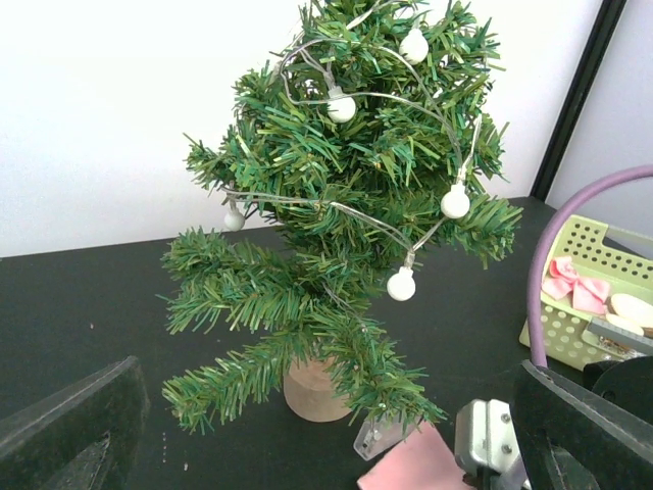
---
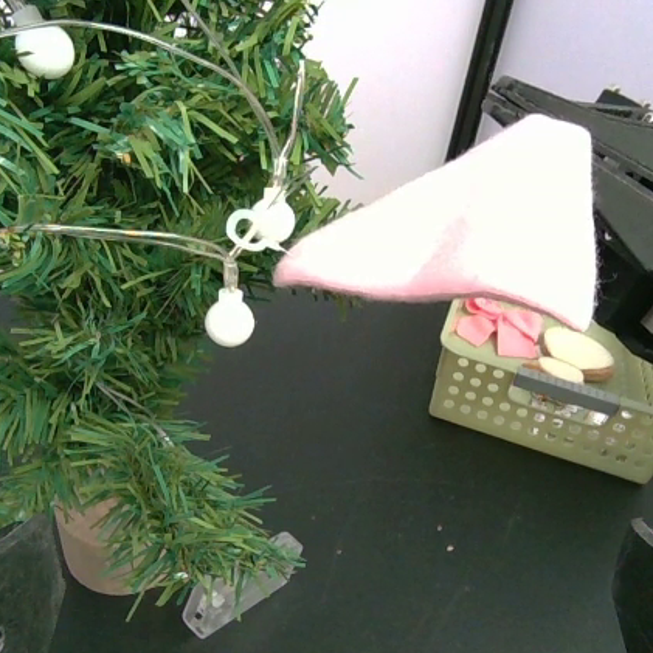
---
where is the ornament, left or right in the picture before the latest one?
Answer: Right.
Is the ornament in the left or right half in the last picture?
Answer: Left.
